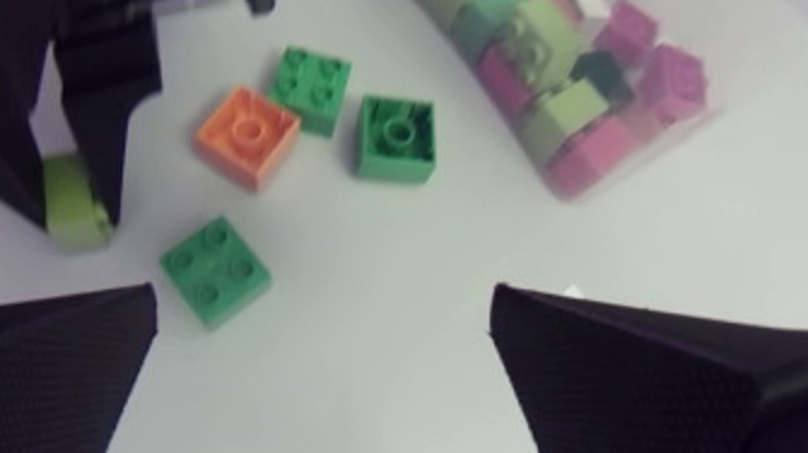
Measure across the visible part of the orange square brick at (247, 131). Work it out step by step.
True size ≈ 3.6 cm
Opposite edges: (220, 169), (270, 102)
Apparent size = √((270 − 220)² + (169 − 102)²) = 84 px
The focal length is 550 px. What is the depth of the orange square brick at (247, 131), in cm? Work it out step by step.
Depth = focal length × true size ÷ apparent size = 550 × 3.6 ÷ 84 = 23.6 cm
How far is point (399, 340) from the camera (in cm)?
21.4
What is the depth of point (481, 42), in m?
0.258
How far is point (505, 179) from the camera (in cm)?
25.4
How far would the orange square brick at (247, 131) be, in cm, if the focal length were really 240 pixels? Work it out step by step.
Depth = focal length × true size ÷ apparent size = 240 × 3.6 ÷ 84 = 10.3 cm
